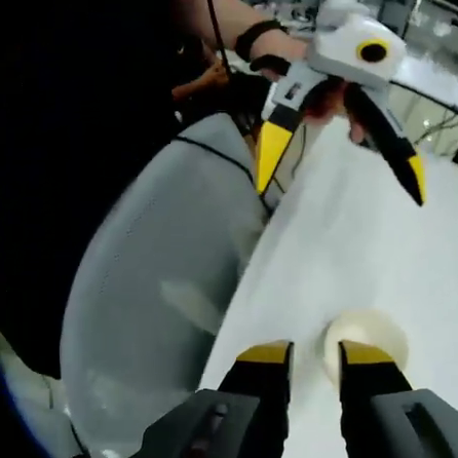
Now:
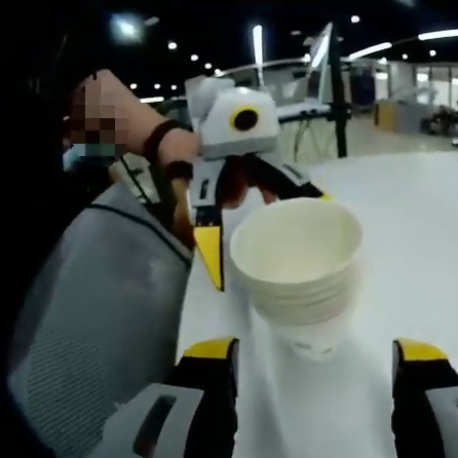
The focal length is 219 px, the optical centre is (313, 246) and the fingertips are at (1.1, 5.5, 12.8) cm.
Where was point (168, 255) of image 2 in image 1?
[252, 201]
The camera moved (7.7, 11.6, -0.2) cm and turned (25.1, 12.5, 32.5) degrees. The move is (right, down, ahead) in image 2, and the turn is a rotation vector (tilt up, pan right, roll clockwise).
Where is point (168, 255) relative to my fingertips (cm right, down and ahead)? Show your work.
In image 1: (252, 201)
Lens distortion: large, but it has little effect on this depth
Without the rotation = (252, 201) rotated by (-25.1, -12.5, -32.5) degrees = (206, 355)
Disparity in y = 355 - 255 = 100 px
Pixels from centre = 355 - 246 = 109 px
Depth = (focal length · move down - pixels from centre · move ahead) / disparity = (219 · 11.6 - 109 · (-0.2)) / 100 = (2540.4 - (-21.8)) / 100 = 2562.2 / 100 = 25.6 cm
Right of the camera ≈ -20.0 cm
Down from the camera ≈ 1.2 cm
From the fingertips = (right, down, depth) - fingertips = (-20.0, 1.2, 25.6) - (1.1, 5.5, 12.8) = (-21.1, -4.3, 12.8) cm
Is that point where the fingertips would close? no
